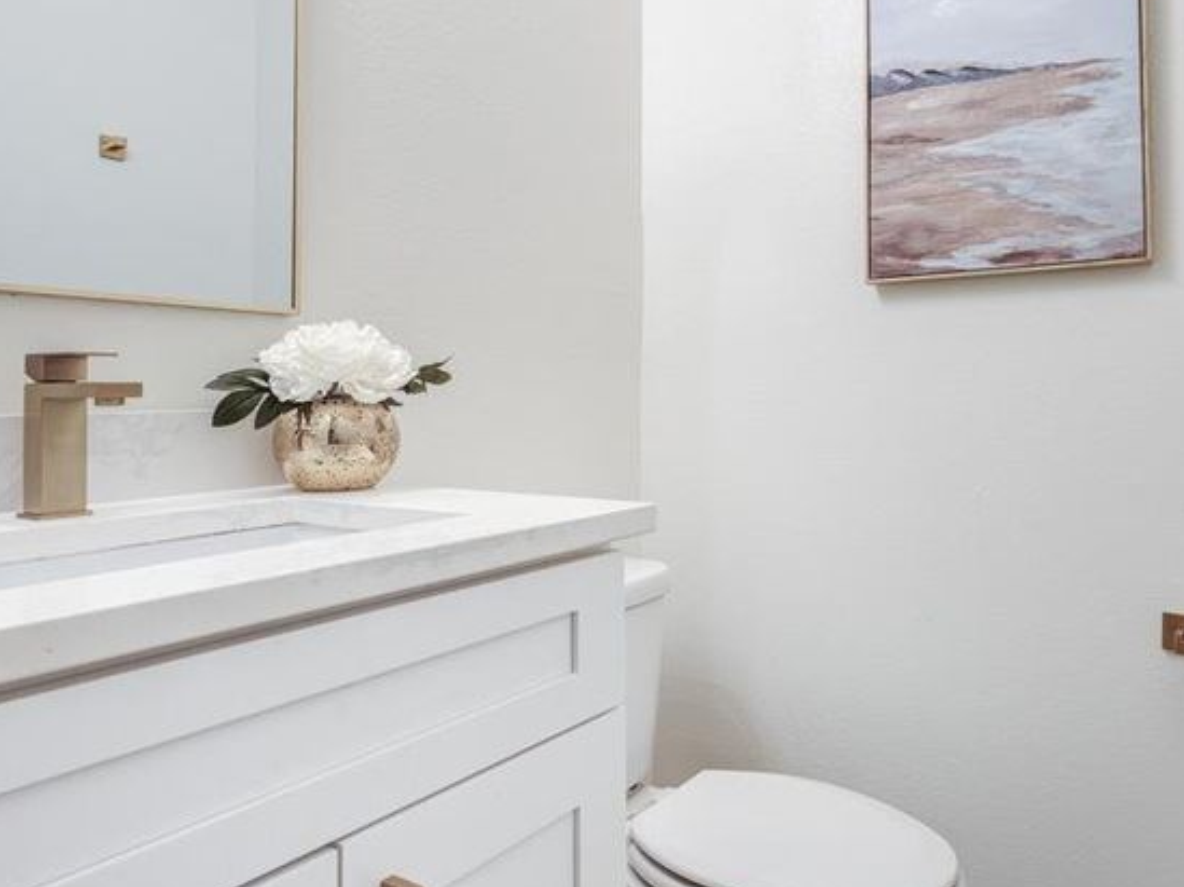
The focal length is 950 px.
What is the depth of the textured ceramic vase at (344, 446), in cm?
115.5
